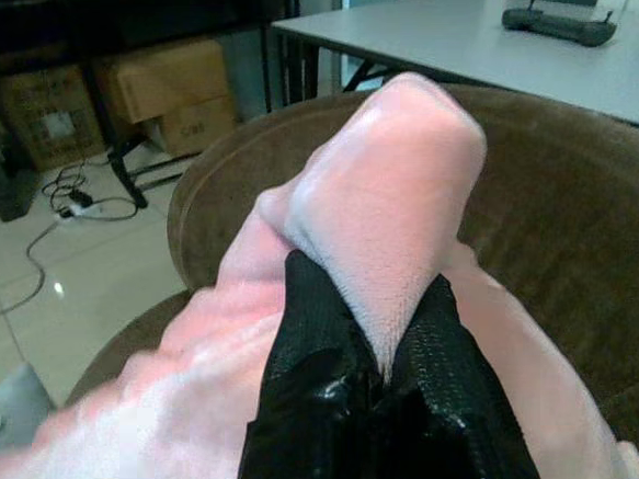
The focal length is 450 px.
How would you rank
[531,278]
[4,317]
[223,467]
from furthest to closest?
[4,317], [531,278], [223,467]

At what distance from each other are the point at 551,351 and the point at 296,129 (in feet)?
1.87

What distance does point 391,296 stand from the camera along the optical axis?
66 mm

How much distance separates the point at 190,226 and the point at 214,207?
0.05 meters

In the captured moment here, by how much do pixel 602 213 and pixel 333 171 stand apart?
0.45 m

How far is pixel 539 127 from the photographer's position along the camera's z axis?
505mm

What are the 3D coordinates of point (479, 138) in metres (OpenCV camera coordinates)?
(0.031, -0.019, 0.083)

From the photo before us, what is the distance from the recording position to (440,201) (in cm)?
7.4

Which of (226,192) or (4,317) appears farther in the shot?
(4,317)

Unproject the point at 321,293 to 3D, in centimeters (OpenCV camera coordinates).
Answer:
(0.0, 0.8, 6.7)

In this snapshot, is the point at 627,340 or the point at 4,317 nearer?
the point at 627,340

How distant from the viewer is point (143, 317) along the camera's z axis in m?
0.75

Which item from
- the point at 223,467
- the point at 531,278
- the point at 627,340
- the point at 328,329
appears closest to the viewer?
the point at 328,329

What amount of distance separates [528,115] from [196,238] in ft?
1.60

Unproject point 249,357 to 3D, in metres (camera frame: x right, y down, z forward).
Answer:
(-0.018, 0.030, 0.113)

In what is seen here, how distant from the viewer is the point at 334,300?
6.5 centimetres

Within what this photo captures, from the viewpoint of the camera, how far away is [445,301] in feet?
0.22

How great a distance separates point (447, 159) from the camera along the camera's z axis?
7.6cm

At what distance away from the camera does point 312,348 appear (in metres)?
0.06

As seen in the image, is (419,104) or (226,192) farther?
(226,192)

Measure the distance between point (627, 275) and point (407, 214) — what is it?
0.42 m

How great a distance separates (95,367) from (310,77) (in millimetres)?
716

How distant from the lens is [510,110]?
1.769ft
